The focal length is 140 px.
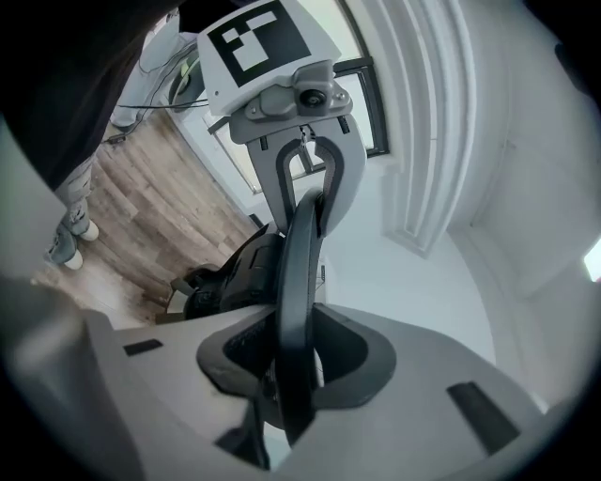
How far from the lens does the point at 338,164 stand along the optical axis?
0.111 meters

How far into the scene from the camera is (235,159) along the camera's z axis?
4.995 ft

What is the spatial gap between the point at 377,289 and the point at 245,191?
1.983 m

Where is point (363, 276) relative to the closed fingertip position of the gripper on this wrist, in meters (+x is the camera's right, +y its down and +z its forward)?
(0.794, 0.452, 1.519)

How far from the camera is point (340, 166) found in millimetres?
111

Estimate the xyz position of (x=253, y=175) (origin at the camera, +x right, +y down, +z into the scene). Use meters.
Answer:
(-0.598, -0.774, 1.702)

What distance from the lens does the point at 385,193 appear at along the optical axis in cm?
146.9

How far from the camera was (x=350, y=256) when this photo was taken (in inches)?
74.03

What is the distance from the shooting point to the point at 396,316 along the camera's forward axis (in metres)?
1.197

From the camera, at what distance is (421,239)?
1.494 metres

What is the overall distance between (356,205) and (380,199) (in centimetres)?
30.4

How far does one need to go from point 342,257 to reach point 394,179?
1.174 metres

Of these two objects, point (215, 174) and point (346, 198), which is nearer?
point (346, 198)

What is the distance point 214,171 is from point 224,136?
1.437 feet

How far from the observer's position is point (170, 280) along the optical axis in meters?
0.787

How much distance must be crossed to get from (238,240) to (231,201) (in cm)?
45.9

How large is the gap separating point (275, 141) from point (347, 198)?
0.080m

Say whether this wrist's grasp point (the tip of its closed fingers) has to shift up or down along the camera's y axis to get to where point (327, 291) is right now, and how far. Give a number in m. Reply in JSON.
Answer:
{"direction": "down", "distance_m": 0.453}

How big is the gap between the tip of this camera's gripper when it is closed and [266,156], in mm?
124

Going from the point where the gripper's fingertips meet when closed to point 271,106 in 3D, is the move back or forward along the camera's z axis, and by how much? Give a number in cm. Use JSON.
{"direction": "back", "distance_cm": 2.2}

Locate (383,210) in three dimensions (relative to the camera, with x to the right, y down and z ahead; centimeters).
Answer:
(105.7, -31.1, 163.4)

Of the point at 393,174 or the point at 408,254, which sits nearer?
the point at 393,174

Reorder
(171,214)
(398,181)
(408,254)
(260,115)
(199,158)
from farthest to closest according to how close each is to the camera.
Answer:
(408,254), (398,181), (199,158), (171,214), (260,115)

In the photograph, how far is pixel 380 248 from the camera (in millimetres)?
1770

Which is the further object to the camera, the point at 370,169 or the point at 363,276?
the point at 363,276

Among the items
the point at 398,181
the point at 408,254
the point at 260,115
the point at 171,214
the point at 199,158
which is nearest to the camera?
the point at 260,115

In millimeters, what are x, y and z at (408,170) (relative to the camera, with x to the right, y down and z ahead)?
(1142, -680, 1199)
